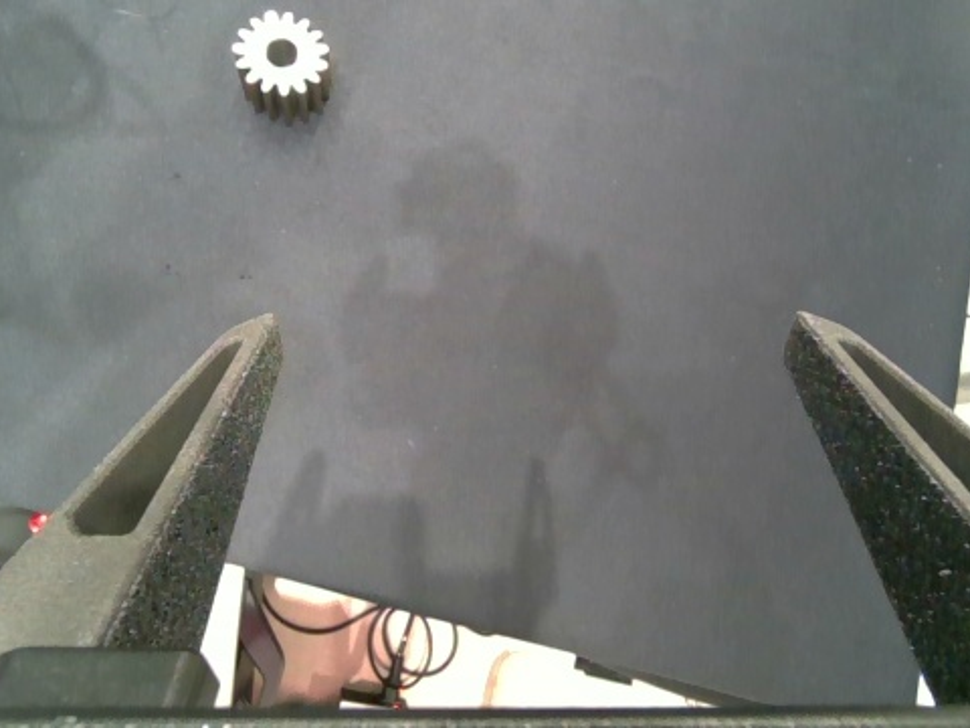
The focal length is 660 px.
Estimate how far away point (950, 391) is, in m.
0.36
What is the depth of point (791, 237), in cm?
36.1
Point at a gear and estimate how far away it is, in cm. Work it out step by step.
Pixel: (283, 53)
Opposite edges: (242, 78), (327, 54)
Apparent size = sqrt((327 - 242)^2 + (78 - 54)^2) = 88 px
True size: about 4.0 cm
Depth = focal length * true size / apparent size = 660 * 4.0 / 88 = 30.0 cm
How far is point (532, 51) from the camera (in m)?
0.35
